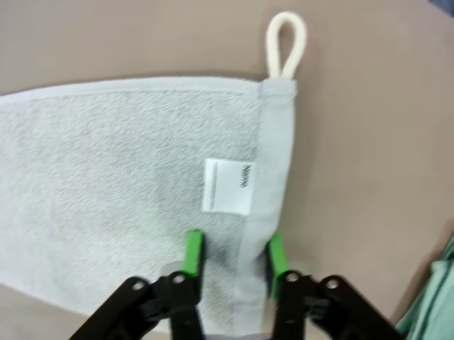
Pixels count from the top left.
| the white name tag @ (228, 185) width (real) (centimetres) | 2.8 |
